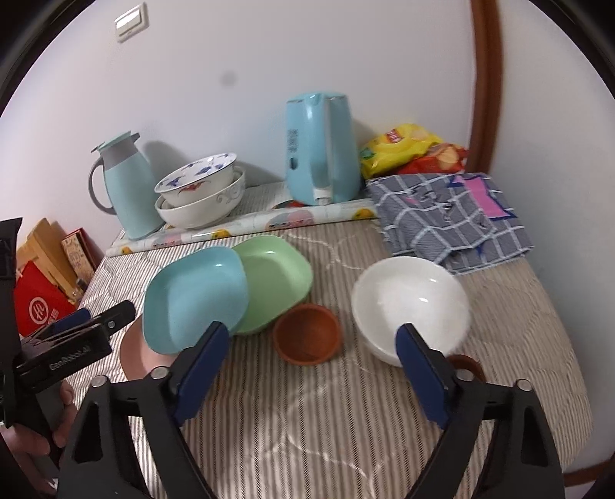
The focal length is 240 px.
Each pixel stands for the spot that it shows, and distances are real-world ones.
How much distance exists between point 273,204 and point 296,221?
0.104 meters

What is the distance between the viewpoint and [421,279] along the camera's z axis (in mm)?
248

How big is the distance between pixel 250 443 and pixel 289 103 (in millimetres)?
480

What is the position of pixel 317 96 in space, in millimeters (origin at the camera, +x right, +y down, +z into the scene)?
(6, -228, 269)

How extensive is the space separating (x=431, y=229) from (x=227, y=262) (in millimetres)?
264

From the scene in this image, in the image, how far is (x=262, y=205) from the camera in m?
0.462

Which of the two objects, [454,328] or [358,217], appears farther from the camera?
[358,217]

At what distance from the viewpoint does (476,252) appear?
0.307 meters

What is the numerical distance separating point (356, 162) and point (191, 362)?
0.410 meters

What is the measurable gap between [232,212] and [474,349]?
478mm

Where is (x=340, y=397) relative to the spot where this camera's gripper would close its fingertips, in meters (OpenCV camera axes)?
(0.027, 0.099, 0.080)

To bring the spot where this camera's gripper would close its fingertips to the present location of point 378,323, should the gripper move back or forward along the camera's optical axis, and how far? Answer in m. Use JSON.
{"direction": "forward", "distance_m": 0.106}

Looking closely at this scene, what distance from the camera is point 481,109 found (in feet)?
1.258

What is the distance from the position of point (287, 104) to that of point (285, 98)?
0.097 metres

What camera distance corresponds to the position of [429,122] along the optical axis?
1.481 feet

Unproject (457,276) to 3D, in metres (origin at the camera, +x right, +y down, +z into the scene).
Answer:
(0.208, 0.020, 0.295)

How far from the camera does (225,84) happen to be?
36.7 centimetres

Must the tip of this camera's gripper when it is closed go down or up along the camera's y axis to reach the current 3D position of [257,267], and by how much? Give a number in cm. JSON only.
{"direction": "up", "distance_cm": 2.9}

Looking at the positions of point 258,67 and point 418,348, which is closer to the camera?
point 418,348

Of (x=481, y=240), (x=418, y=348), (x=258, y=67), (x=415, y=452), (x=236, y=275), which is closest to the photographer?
(x=418, y=348)

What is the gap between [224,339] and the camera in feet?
0.338

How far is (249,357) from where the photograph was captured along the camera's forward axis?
24.8 centimetres

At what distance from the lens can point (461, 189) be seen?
0.330m

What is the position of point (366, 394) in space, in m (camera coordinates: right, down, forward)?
(0.054, 0.133, 0.208)

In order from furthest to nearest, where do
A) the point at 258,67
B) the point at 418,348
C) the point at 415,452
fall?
the point at 258,67 → the point at 415,452 → the point at 418,348

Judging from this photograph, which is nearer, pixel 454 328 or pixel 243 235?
pixel 454 328

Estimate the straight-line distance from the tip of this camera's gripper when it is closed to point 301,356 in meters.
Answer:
0.120
